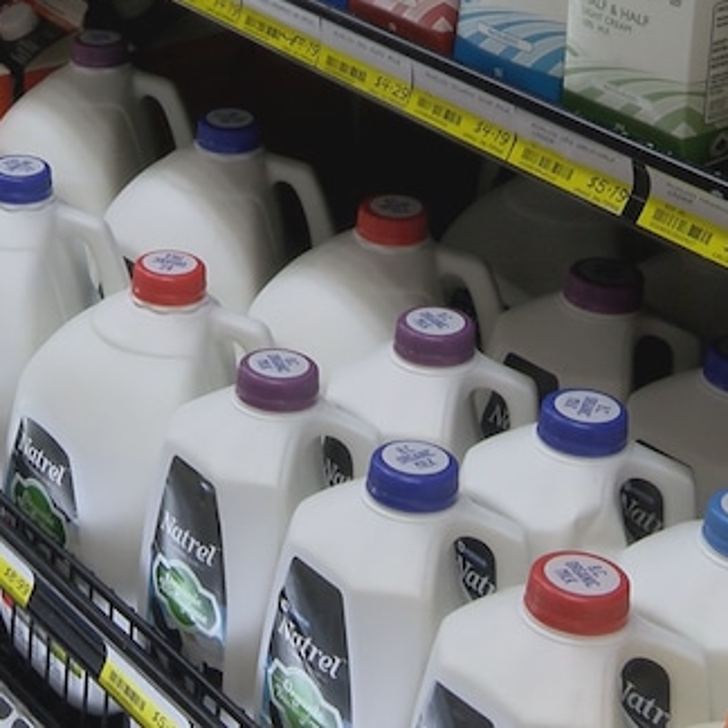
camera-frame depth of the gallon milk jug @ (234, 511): 1.32 meters
